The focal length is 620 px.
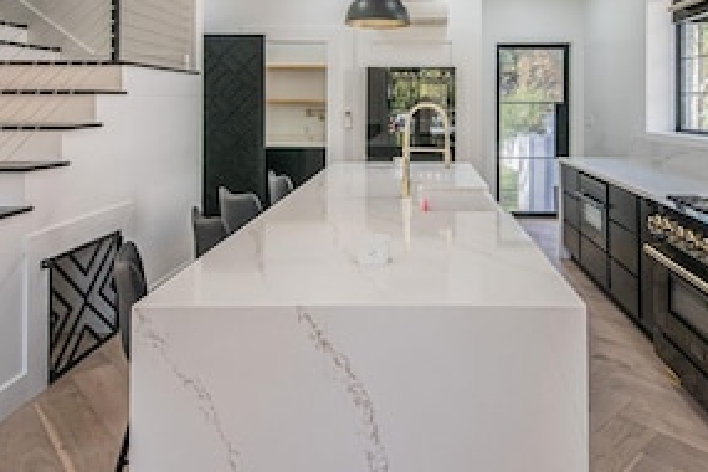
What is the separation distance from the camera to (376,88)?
617 centimetres

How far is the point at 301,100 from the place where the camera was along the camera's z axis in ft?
21.3

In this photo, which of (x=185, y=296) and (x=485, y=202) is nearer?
(x=185, y=296)

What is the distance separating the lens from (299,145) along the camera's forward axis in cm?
673

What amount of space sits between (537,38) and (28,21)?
520 cm

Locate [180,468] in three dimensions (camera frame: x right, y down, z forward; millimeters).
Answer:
(-394, 522, 1623)

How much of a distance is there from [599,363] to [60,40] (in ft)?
17.2

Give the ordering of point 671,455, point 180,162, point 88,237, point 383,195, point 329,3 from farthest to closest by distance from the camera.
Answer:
1. point 329,3
2. point 180,162
3. point 88,237
4. point 383,195
5. point 671,455

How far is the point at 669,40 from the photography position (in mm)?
4784

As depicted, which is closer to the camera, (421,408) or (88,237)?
(421,408)

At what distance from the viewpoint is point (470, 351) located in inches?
59.1

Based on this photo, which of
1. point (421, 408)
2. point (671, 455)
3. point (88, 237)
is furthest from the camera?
point (88, 237)

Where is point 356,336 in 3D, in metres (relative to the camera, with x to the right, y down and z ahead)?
(0.02, 0.22, 1.52)

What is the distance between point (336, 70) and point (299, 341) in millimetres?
5048

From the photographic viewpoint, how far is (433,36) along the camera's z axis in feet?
19.9

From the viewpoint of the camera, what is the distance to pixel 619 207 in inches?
161

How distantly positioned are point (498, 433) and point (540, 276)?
1.36 ft

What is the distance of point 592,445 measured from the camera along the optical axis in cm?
278

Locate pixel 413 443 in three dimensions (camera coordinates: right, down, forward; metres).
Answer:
(0.15, 0.47, 1.55)

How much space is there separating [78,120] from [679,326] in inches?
140

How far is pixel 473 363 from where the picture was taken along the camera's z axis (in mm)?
1507

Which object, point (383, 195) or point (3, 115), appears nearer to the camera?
point (383, 195)

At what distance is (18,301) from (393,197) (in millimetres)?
1873
